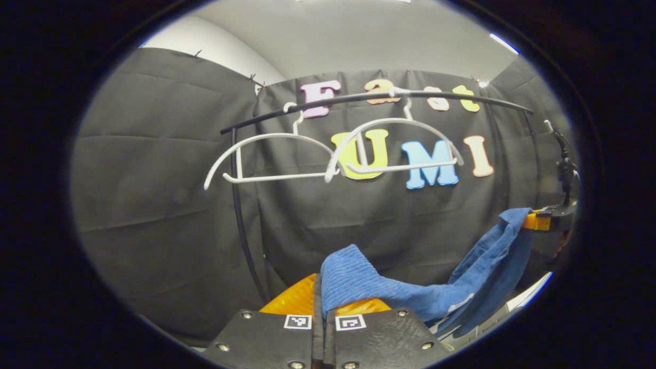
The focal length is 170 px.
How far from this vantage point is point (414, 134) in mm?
917

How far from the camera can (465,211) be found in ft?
2.520

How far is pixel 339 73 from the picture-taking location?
41.45 inches

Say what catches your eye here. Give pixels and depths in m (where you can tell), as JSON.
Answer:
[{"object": "blue cloth", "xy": [410, 290]}, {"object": "black rail", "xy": [357, 98], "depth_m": 0.331}]

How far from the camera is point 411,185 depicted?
2.913 ft

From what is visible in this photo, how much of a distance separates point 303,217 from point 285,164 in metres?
0.392

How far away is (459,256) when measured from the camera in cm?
71.4

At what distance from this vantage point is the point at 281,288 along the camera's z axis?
35.08 inches

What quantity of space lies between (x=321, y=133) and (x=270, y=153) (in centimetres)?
36.1

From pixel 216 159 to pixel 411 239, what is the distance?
47.58 inches

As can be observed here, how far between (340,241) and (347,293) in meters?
0.854

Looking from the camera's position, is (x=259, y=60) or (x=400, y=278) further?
(x=259, y=60)

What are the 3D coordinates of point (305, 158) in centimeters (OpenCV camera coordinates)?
(-14.0, -18.2, 104.5)

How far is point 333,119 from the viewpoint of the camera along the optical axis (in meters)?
1.024

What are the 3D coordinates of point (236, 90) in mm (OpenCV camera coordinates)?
(-698, -825, 987)

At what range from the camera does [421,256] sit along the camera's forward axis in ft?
2.614

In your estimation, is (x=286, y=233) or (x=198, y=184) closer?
(x=198, y=184)
